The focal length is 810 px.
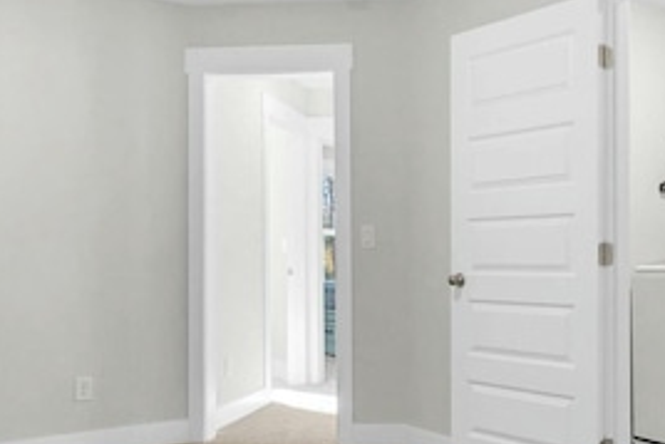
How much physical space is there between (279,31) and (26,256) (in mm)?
1709

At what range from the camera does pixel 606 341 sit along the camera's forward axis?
2.91m

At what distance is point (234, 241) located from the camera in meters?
5.46

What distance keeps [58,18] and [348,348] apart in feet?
7.07

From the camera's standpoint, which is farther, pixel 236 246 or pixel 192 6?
pixel 236 246

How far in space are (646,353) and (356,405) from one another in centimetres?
155

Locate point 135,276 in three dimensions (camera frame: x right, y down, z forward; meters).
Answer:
(-1.00, 0.30, 4.42)

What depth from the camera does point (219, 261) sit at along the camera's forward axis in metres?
5.23

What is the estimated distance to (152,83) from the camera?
452cm

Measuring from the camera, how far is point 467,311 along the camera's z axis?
3.51 m

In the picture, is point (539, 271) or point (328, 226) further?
point (328, 226)

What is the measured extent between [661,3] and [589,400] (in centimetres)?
262

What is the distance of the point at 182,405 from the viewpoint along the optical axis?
4.50m

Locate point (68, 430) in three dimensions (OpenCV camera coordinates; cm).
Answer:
(-128, 104, 420)

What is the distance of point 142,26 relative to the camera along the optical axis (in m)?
4.51

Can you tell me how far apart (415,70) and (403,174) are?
1.77ft

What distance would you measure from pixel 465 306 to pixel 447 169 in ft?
2.53

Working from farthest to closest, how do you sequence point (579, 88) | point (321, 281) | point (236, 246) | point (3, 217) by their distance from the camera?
point (321, 281) → point (236, 246) → point (3, 217) → point (579, 88)

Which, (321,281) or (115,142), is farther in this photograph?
(321,281)

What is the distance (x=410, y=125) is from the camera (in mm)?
4264

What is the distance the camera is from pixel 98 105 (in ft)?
14.4

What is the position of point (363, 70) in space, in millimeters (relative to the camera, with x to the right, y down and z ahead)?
(183, -790, 4378)

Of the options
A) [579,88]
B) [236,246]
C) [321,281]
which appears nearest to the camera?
[579,88]
